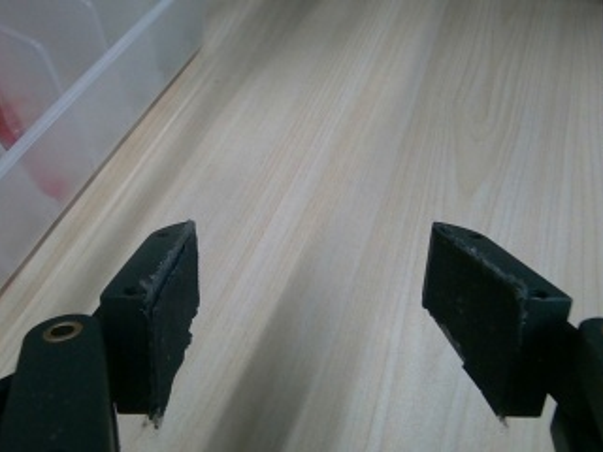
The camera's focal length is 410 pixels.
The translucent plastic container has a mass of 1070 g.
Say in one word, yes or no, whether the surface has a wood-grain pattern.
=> Yes
Distance of the surface at (x=266, y=74) from camera < 20 inches? Write 1 for yes and 0 for no.
=> 1
Which is the more distant of the surface at (x=553, y=21) and the point at (x=19, y=161)?
=> the surface at (x=553, y=21)
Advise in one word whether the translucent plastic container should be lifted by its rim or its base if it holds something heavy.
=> Base
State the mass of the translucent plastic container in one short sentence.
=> The translucent plastic container has a mass of 1070 g.
checking depth order, the surface at (x=449, y=309) or the surface at (x=262, y=193) nearer the camera?
=> the surface at (x=449, y=309)
Tell me the distance from the viewpoint to the surface at (x=573, y=405). Don't use digits.
=> three inches
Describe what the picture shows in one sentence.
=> Two black gripper fingers are open above a light wood-grain surface, with part of a translucent plastic container with something red in it at the upper left.
